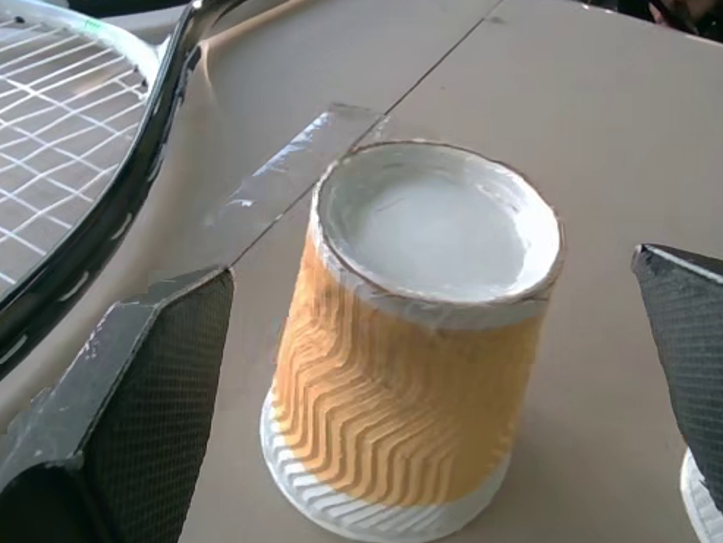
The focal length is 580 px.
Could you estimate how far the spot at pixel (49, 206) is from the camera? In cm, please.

Approximately 21.8 centimeters.

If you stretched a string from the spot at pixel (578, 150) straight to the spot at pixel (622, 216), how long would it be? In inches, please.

Approximately 2.2 inches.

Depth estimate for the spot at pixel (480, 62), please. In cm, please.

Approximately 37.5 centimeters.

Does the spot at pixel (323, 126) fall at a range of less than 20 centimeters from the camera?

No.

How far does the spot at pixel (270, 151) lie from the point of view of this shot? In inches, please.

Approximately 11.0 inches.

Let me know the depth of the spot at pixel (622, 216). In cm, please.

Approximately 26.6 centimeters.

